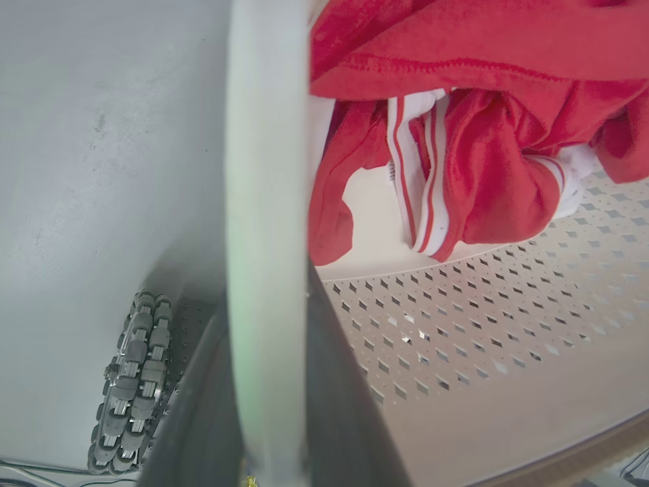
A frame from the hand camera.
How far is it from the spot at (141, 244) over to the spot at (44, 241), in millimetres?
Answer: About 114 millimetres apart.
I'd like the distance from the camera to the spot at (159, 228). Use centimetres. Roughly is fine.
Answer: About 41 centimetres from the camera.
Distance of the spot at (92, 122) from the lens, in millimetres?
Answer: Approximately 335 millimetres.
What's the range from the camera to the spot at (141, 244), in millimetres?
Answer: Its depth is about 412 millimetres.
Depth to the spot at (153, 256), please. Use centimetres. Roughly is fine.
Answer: I'd say 42 centimetres.
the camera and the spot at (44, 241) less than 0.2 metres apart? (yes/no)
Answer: No
